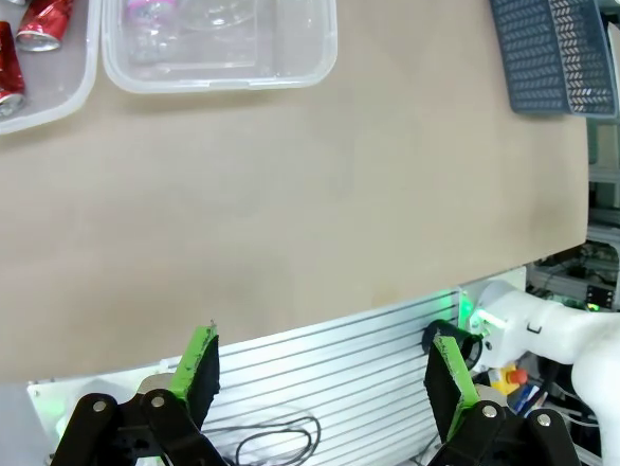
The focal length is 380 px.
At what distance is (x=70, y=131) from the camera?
1.101 feet

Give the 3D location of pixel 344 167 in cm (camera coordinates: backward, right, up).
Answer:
(-46.5, 4.2, 8.0)

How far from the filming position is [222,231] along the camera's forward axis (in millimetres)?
416

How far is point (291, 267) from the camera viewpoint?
1.494 ft

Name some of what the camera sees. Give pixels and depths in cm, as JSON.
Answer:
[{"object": "can tub", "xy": [29, 104], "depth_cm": 31.1}]

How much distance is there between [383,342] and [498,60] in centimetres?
55.6

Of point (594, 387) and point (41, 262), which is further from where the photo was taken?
point (594, 387)

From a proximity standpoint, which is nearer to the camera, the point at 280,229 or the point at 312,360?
the point at 280,229

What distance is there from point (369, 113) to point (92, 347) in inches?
17.19

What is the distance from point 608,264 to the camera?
1.771 m

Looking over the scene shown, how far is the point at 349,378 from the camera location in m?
0.684

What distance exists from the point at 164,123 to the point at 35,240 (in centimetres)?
18.9

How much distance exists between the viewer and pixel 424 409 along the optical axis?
0.790m

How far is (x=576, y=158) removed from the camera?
688 mm

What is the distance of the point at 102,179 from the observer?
0.357 m

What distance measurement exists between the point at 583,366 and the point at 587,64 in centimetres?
51.4

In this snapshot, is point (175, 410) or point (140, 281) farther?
point (140, 281)

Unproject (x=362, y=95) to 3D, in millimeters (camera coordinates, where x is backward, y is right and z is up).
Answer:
(-462, 66, 174)
